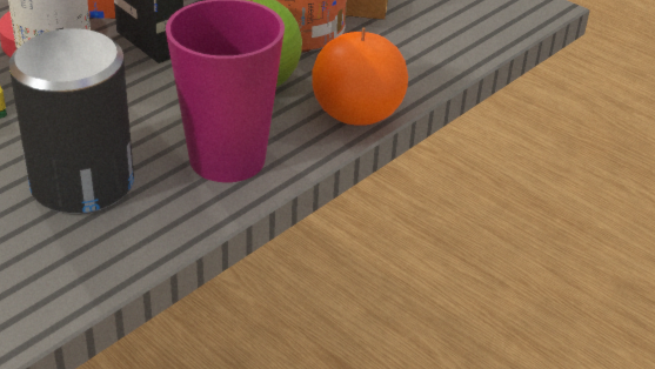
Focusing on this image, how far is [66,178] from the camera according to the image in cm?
66.4

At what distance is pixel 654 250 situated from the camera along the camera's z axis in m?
1.645

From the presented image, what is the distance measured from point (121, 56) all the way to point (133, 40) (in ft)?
0.714

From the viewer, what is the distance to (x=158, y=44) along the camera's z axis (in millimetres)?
832

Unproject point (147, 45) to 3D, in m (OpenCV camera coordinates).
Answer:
(-0.154, -0.119, 0.846)

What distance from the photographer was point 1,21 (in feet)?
2.793

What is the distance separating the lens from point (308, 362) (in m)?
1.425

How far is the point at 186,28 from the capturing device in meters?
0.699

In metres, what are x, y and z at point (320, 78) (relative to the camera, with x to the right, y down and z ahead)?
(-0.005, -0.081, 0.757)

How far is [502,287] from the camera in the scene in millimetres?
1563

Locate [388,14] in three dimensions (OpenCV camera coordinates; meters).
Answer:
(0.057, -0.158, 0.927)

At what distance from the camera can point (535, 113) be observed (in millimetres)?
1935

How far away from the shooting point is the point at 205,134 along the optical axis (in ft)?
2.280
